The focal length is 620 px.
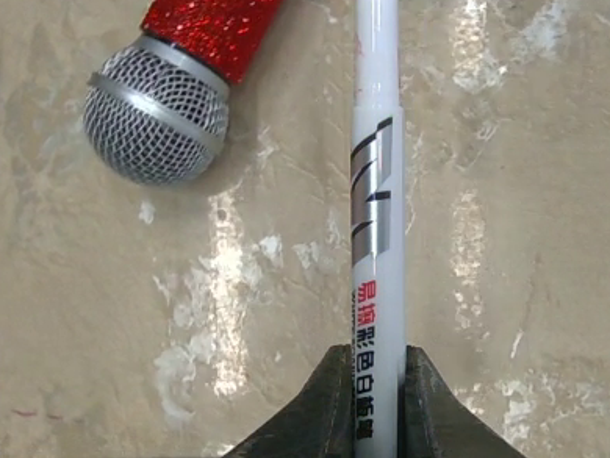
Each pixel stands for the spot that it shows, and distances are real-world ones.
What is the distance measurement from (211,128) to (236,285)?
68 millimetres

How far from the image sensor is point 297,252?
0.262m

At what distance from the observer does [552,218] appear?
0.250 meters

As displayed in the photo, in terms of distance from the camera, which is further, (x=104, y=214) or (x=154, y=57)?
(x=104, y=214)

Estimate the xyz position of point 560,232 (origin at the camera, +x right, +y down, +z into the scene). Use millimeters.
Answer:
(108, 1, 249)

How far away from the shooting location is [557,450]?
0.246m

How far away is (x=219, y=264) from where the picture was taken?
0.266 m

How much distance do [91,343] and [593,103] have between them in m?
0.235

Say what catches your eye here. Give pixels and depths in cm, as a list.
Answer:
- white marker (377, 214): 11.1 cm

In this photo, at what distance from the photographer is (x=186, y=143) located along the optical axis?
0.227m

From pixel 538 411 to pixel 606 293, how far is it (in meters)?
0.059

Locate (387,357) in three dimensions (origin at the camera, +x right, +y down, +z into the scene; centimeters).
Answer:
(1.5, 2.3, 10.9)

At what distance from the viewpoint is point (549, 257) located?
0.818 ft

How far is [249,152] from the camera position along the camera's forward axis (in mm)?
265

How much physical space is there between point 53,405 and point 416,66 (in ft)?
0.692

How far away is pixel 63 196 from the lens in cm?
27.4

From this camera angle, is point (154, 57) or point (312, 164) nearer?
point (154, 57)

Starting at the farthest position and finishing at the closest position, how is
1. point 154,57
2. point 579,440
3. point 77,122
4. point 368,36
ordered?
point 77,122 > point 579,440 > point 154,57 > point 368,36
